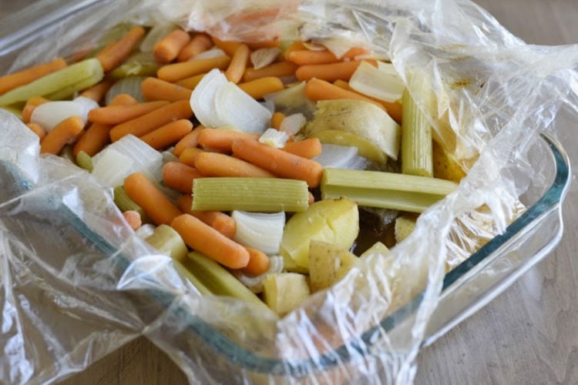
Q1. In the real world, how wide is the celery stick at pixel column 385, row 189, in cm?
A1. 2.1 centimetres.

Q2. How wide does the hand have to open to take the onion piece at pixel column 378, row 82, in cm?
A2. 2.4 centimetres.

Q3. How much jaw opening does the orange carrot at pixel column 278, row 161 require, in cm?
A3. 1.5 centimetres.

